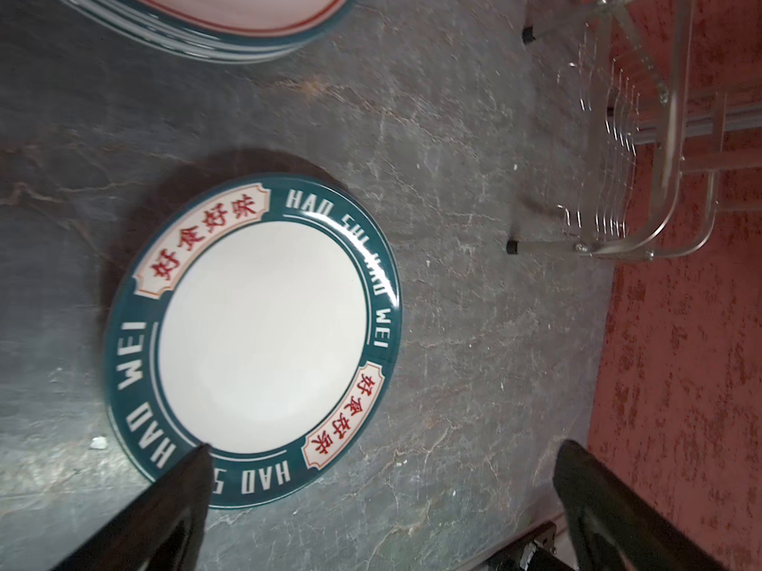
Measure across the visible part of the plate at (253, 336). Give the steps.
Real size ≈ 17.8 cm
Edge pixels: (123, 280), (383, 396)
Size in pixels = √((383 - 123)² + (396 - 280)²) = 285 px
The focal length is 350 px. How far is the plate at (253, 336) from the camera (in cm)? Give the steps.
Distance from the camera = focal length · real size / size in pixels = 350 · 17.8 / 285 = 21.9 cm
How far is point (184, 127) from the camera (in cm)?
17.8
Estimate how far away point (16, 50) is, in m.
0.14
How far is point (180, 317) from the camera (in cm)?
17.5
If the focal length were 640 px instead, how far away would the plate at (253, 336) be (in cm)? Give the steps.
Distance from the camera = focal length · real size / size in pixels = 640 · 17.8 / 285 = 40.0 cm
